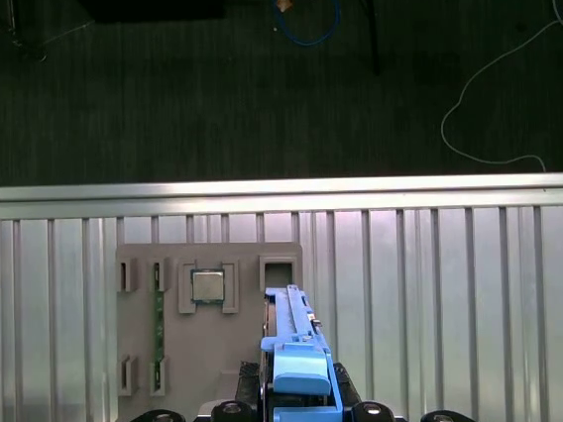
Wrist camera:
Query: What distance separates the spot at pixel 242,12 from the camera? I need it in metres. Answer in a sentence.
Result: The spot at pixel 242,12 has a depth from the camera of 1.272m.
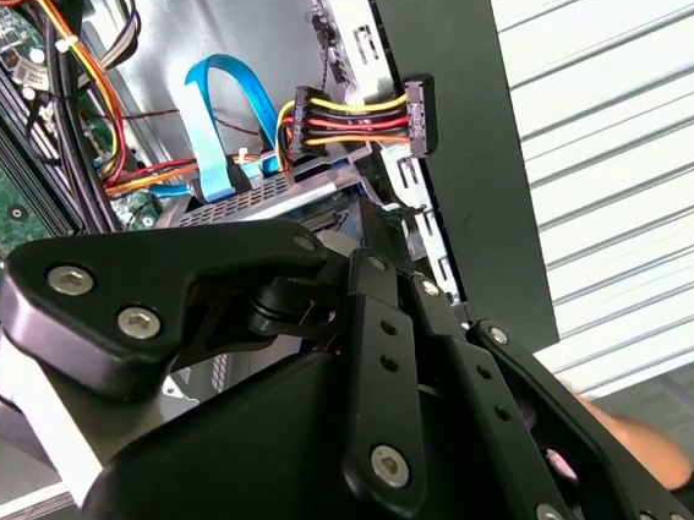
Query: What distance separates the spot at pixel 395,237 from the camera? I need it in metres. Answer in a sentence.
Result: The spot at pixel 395,237 has a depth from the camera of 0.153m.
